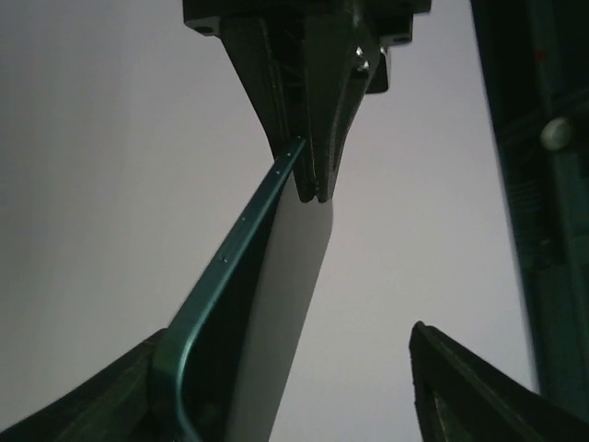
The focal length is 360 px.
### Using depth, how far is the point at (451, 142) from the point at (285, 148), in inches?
about 23.0 inches

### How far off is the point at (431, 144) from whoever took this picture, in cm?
about 63.1 centimeters

